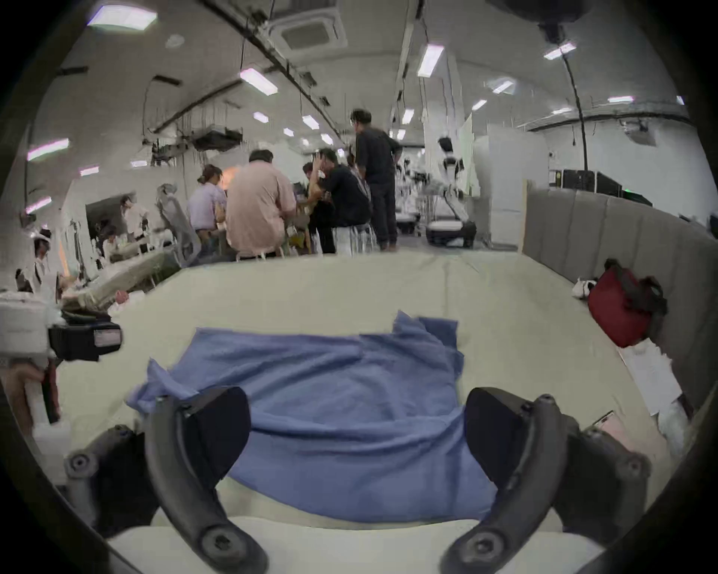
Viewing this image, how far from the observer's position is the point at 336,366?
13.85 inches

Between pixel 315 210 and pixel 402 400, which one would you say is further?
pixel 315 210

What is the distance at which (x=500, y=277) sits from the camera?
0.648 m

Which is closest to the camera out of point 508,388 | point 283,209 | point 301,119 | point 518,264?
point 508,388

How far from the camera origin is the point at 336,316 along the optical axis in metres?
0.511

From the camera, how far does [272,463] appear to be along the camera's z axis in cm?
19.3

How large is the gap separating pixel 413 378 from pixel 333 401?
127 millimetres

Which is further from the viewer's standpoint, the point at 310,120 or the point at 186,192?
the point at 310,120

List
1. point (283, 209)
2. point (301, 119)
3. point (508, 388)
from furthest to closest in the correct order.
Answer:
1. point (301, 119)
2. point (283, 209)
3. point (508, 388)

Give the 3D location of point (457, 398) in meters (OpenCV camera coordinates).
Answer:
(0.145, 0.164, 0.265)

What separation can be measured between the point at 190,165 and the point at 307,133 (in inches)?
161.91

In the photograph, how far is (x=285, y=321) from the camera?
50.2 cm

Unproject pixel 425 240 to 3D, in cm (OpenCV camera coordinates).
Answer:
(104.9, -74.4, 321.4)

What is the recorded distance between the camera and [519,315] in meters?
0.435

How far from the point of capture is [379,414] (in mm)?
260

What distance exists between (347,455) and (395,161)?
246.9 centimetres

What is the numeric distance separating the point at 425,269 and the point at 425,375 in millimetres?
518

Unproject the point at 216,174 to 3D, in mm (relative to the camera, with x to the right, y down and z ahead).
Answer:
(-1326, -1051, 1512)

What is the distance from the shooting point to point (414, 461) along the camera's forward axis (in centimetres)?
18.8

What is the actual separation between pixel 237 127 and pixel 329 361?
794.6cm

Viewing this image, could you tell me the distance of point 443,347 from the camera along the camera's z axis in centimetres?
34.4

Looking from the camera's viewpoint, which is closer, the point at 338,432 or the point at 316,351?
the point at 338,432

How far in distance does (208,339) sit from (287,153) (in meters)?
7.424
